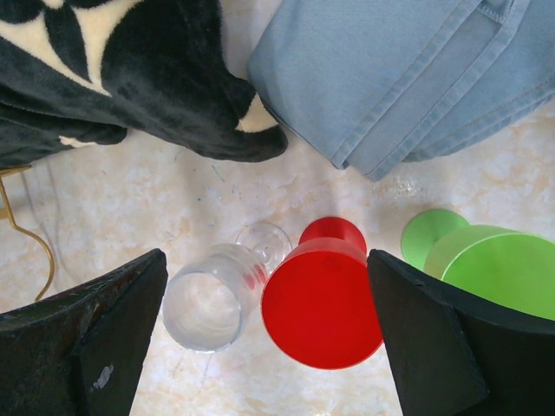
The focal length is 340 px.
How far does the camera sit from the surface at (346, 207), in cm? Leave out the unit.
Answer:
37.4
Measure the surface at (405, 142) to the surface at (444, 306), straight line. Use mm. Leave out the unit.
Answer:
254
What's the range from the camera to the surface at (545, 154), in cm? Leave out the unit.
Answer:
33.2
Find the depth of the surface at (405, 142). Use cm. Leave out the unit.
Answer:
31.1
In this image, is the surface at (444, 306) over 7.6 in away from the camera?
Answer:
No.
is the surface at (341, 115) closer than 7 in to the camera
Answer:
No.
